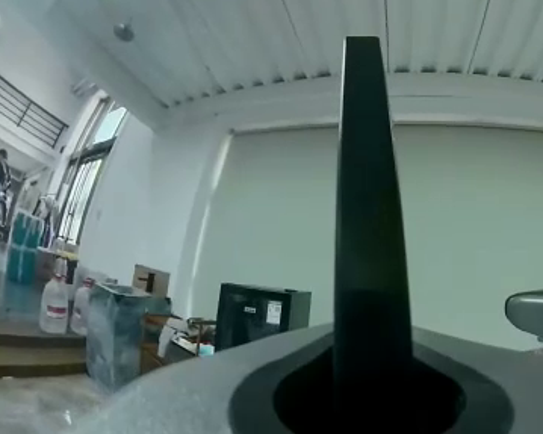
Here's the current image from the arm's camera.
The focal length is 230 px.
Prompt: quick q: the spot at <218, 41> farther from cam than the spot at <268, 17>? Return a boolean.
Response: True

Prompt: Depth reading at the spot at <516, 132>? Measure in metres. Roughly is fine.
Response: Approximately 1.2 m.

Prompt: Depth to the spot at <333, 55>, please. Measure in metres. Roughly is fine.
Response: Approximately 1.6 m.

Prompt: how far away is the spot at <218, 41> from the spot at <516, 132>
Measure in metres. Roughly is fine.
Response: Approximately 2.8 m.

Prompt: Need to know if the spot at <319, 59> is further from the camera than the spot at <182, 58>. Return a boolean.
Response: False

